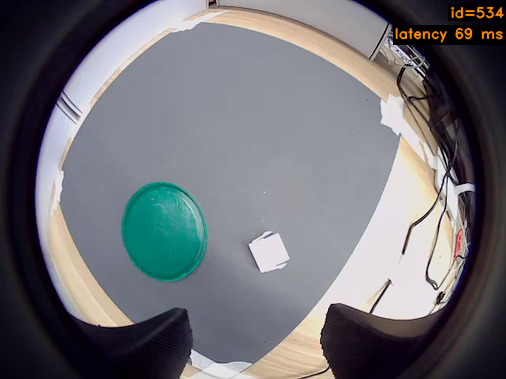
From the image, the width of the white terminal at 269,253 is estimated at 1.0 in.
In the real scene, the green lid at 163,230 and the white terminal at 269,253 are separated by 3.5 in, point to point.
